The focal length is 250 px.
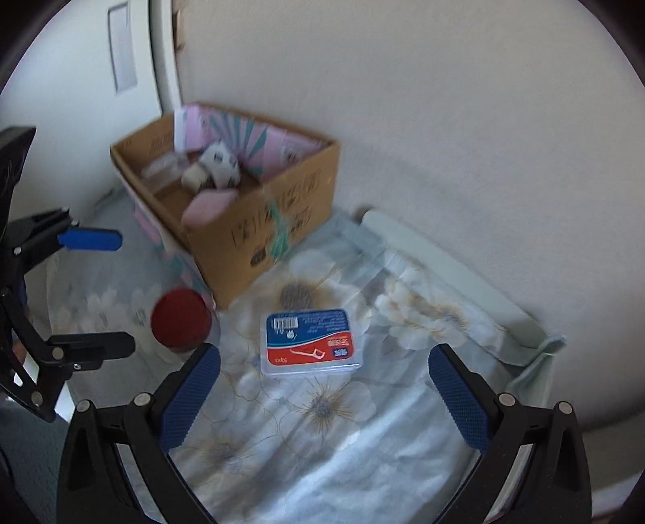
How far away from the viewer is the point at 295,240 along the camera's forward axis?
25.9 centimetres

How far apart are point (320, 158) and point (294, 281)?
0.395 feet

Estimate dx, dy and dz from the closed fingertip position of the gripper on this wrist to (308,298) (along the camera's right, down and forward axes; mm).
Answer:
(-14, -14, 106)

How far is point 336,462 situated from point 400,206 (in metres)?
0.24

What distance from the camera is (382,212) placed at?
25.6cm

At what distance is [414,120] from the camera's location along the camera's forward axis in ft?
0.54

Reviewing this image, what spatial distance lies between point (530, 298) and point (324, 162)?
0.24m

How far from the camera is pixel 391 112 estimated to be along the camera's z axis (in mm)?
172

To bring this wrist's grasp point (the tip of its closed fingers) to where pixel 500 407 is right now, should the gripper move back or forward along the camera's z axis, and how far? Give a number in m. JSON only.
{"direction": "back", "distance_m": 0.073}

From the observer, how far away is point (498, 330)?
0.22 meters

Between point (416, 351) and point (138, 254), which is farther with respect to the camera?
point (138, 254)

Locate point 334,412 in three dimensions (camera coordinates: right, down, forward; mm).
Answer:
(10, 110, 176)

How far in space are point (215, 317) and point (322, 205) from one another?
0.16 metres

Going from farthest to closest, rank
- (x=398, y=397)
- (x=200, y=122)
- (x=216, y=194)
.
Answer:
(x=200, y=122) → (x=216, y=194) → (x=398, y=397)

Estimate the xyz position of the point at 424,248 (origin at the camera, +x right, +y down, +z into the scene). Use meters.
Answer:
(0.107, -0.028, 0.244)

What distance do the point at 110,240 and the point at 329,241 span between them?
0.723ft

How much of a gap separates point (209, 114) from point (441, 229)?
37.0 centimetres

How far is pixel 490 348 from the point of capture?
8.31 inches

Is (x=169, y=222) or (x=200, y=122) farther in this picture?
(x=200, y=122)

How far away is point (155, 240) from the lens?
0.817 ft

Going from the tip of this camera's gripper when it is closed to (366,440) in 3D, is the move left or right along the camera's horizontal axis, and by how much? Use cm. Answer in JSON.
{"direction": "right", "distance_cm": 3.4}

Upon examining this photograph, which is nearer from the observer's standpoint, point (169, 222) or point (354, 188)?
point (169, 222)

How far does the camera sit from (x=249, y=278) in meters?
0.23

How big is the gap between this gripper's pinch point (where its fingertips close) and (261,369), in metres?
0.07

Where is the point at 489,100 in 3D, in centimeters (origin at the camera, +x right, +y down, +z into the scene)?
(11.7, -12.3, 11.1)

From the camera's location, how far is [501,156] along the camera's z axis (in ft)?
0.44

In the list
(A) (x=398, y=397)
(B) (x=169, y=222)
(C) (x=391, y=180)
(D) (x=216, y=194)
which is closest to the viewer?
(B) (x=169, y=222)
